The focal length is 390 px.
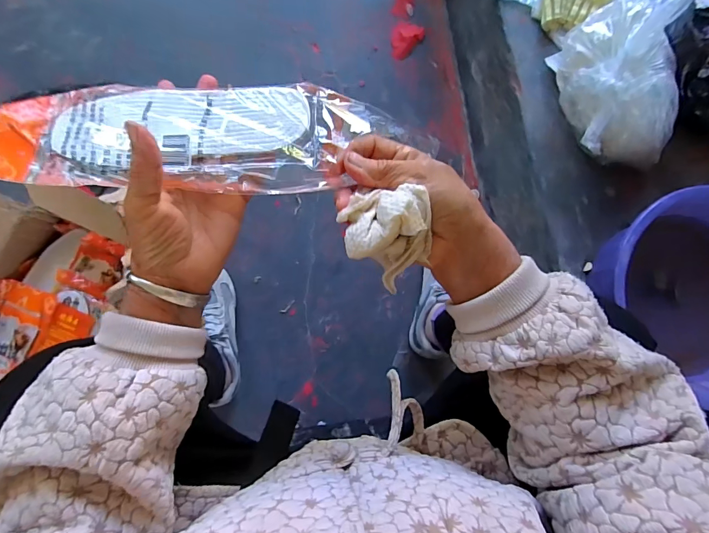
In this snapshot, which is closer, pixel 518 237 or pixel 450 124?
pixel 518 237

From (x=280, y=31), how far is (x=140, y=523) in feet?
2.635

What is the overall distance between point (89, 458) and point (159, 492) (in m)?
0.051

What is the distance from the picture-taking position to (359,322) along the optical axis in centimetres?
74.9

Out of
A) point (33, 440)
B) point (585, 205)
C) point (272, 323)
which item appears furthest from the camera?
point (272, 323)

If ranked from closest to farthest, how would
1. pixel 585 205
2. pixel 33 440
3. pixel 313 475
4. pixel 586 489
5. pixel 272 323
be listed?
pixel 33 440
pixel 586 489
pixel 313 475
pixel 585 205
pixel 272 323

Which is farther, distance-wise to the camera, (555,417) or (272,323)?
(272,323)

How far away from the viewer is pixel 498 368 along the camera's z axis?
266 mm

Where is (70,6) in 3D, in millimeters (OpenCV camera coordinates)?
(-537, -491, 706)

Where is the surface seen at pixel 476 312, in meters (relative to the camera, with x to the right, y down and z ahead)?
(0.086, 0.033, 0.281)

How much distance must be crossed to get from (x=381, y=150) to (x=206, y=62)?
63.8 centimetres

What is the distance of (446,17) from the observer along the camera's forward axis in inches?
30.88

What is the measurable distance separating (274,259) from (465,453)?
488mm

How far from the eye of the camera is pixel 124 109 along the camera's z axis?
26.8 centimetres

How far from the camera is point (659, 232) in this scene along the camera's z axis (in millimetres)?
579

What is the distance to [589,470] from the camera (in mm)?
251

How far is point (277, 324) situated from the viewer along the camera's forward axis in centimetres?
72.8

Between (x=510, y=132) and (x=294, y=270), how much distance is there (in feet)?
1.472

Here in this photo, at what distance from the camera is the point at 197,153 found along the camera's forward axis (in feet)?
0.859

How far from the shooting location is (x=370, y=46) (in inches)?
30.38

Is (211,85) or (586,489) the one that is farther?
(211,85)

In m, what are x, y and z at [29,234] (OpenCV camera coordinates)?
(-0.460, -0.045, 0.533)

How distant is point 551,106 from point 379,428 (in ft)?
1.926
